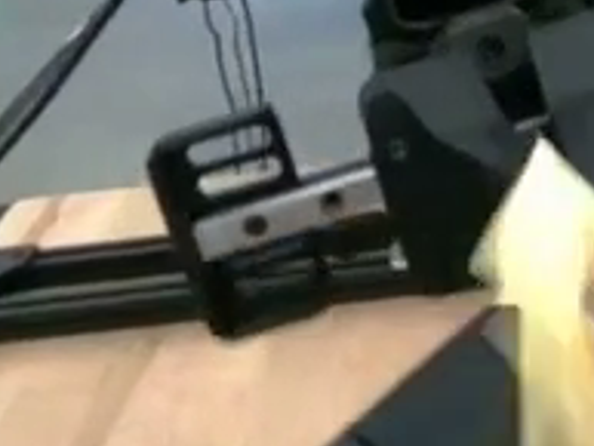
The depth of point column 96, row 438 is 56 centimetres.
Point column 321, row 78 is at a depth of 303 centimetres.
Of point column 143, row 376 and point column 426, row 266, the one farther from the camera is point column 143, row 376.
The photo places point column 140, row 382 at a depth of 59 centimetres.
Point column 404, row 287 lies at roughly 60 centimetres from the camera.
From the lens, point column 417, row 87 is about 24 centimetres away.
